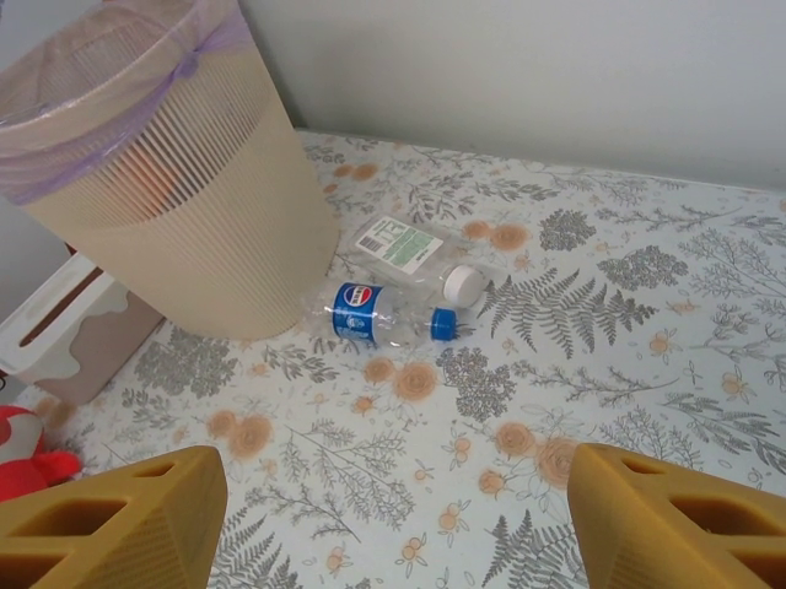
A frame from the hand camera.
does the gripper need to shift right to line up with the blue-labelled bottle at pixel x=383, y=315
Nope

How far in the gripper's pointing direction does the white-capped bottle at pixel x=415, y=258 lie beyond the fingertips in metres? Answer in a sentence.
Along where the gripper points, the separation between its tips and the white-capped bottle at pixel x=415, y=258 is 0.392 m.

If you want to line up with the white-capped bottle at pixel x=415, y=258, is it a left or a right move? Answer in a sentence.
Relative to my fingers, the white-capped bottle at pixel x=415, y=258 is on my right.

Along the viewing direction, how far away is the blue-labelled bottle at pixel x=383, y=315 in metres? Answer in a sentence.
The camera is separated from the blue-labelled bottle at pixel x=383, y=315 by 0.451 m.

